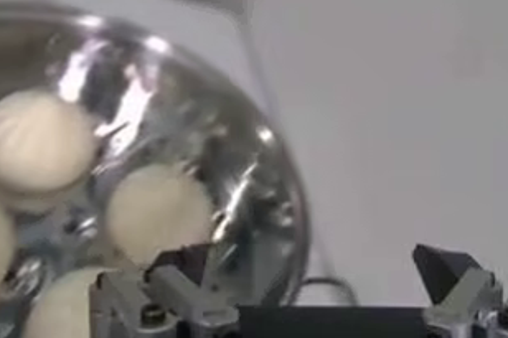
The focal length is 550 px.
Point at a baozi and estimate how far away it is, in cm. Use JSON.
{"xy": [38, 140], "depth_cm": 36.6}
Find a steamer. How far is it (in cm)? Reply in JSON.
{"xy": [249, 136], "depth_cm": 43.0}
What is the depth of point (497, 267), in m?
0.48
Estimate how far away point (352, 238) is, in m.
0.65
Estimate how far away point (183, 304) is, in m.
0.16
